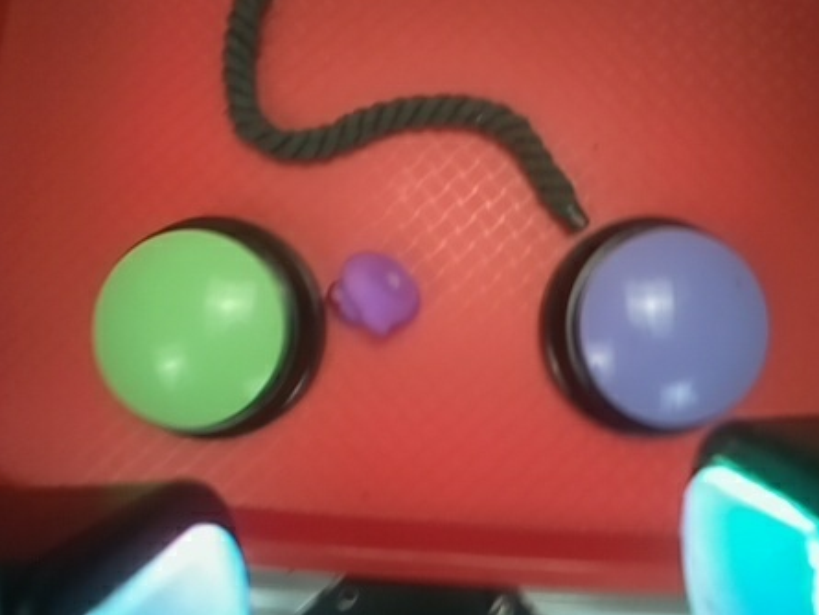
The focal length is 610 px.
### A person facing toward the camera: which side of the green button at (192, 326) is the purple-blue domed button at (654, 313) on for them, left or right?
left

### With the camera turning leftward, would whatever is at the centre of the current view leave the shot later or earlier than the green button at (192, 326)?
earlier

